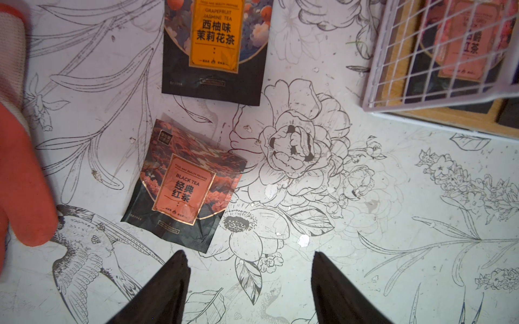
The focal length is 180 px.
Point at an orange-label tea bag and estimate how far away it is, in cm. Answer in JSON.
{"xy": [214, 47], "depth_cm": 13.6}
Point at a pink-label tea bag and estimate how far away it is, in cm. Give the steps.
Position in the image: (185, 185)
Endpoints: (160, 237), (202, 139)
Span in the image = sqrt((202 - 160)**2 + (237 - 139)**2) = 107 px
Actual span ~ 8.8 cm
Depth = focal length * actual span / span in the image = 180 * 8.8 / 107 = 14.8 cm
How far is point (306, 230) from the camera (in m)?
0.171
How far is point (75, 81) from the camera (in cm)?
13.8
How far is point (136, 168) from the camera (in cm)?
15.2
